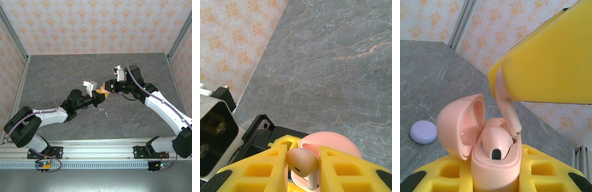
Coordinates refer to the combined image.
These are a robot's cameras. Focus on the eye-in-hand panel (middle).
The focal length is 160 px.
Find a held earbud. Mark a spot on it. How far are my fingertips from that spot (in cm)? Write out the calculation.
Where the fingertips would meet: at (304, 152), depth ≈ 9.3 cm
Held earbud: at (301, 161), depth ≈ 8.6 cm
Forward = object depth - fingertip depth = 8.6 - 9.3 = -0.7 cm
Right of the fingertips ≈ -0.2 cm
Down from the fingertips ≈ 0.2 cm
Straight-line distance = √(forward² + right² + down²) = √((-0.7)² + (-0.2)² + 0.2²) = 0.8 cm
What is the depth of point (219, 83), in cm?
66.9
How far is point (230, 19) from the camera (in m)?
0.62
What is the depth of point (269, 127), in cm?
17.9
